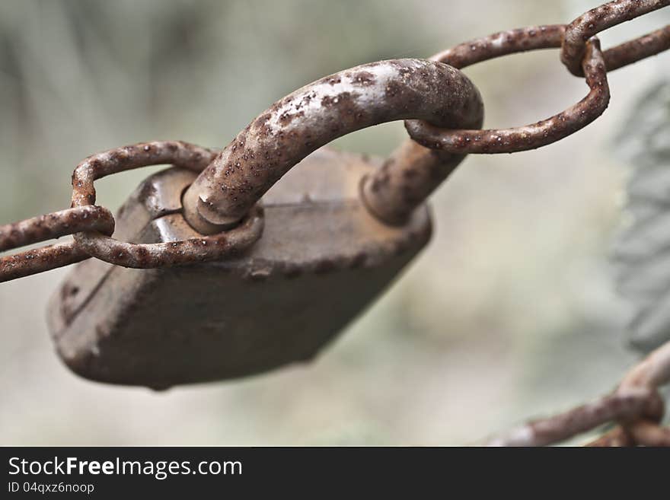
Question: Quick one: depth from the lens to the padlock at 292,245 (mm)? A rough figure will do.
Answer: 154 millimeters

